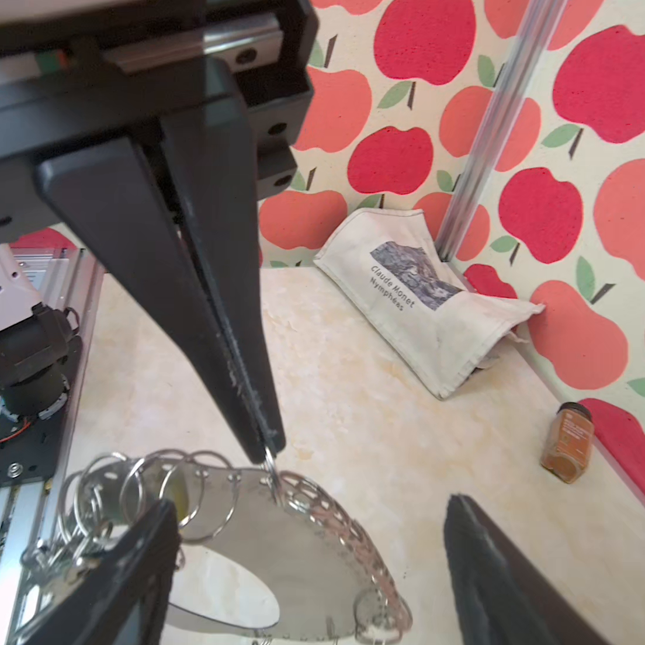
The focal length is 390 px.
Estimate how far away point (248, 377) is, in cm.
9.7
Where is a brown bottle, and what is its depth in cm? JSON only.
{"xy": [571, 431], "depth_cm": 53.7}
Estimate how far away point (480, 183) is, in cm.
82.9
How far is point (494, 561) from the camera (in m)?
0.071
